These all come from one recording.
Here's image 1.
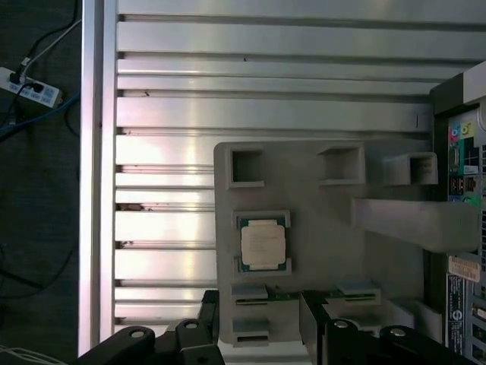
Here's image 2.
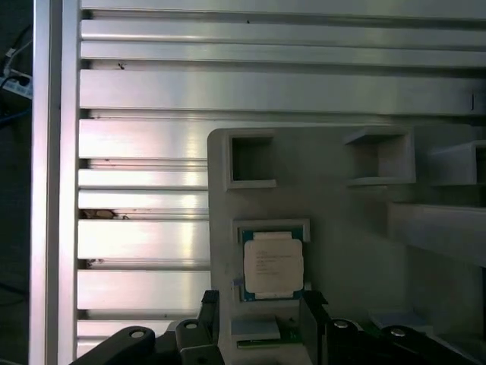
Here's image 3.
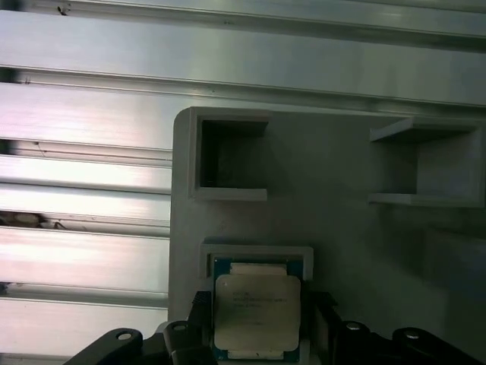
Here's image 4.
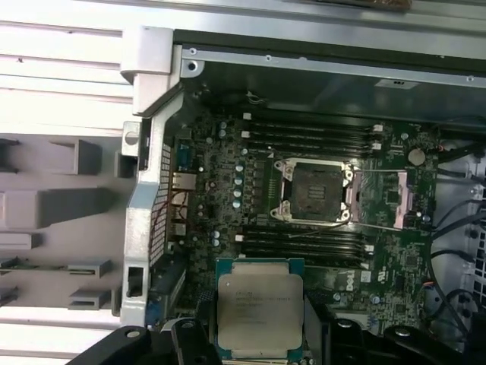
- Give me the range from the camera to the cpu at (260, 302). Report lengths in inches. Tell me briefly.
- Maybe 5.9 inches.
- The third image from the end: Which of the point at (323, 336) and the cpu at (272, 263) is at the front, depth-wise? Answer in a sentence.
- That's the point at (323, 336).
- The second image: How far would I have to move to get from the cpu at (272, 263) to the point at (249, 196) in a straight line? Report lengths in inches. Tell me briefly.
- Straight line: 2.1 inches.
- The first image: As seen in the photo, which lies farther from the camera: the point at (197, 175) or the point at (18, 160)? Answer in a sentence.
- I'd go with the point at (18, 160).
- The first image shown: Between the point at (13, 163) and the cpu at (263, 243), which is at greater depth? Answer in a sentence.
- My answer is the point at (13, 163).
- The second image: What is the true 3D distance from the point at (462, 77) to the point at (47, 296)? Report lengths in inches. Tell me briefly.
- 15.0 inches or so.
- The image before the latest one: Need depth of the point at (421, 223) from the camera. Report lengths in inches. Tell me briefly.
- Roughly 6.5 inches.
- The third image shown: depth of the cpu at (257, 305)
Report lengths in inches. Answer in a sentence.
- The depth is 5.9 inches.
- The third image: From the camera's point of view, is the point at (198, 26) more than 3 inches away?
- yes
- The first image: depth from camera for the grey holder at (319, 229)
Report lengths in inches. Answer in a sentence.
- The grey holder at (319, 229) sits about 12.3 inches away.
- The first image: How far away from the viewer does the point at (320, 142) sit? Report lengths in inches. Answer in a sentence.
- The camera is 12.3 inches from the point at (320, 142).
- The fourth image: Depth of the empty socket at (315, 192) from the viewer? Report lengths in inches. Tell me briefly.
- Close to 13.8 inches.
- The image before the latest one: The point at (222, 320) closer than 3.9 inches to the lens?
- no
